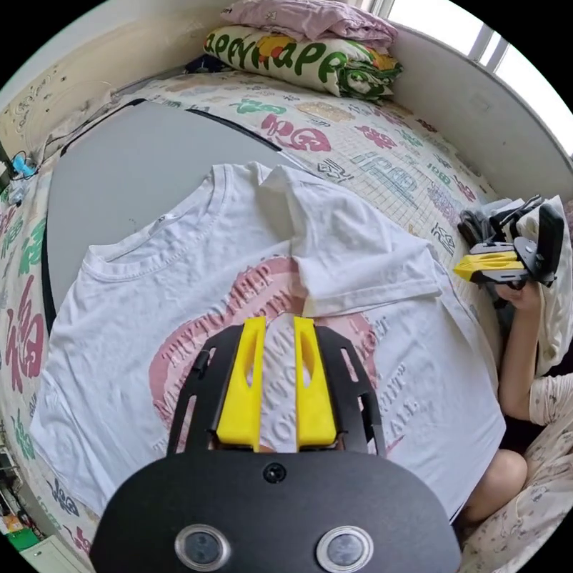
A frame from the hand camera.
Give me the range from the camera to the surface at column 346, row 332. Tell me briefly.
Estimated at 27.5 centimeters.
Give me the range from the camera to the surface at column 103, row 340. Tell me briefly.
Estimated at 22.4 centimeters.
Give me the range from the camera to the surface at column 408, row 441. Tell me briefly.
Estimated at 22.2 centimeters.
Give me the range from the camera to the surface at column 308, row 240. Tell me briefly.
Estimated at 32.6 centimeters.
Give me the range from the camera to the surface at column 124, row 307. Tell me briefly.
Estimated at 24.9 centimeters.
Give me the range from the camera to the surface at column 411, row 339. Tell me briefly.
Estimated at 28.7 centimeters.
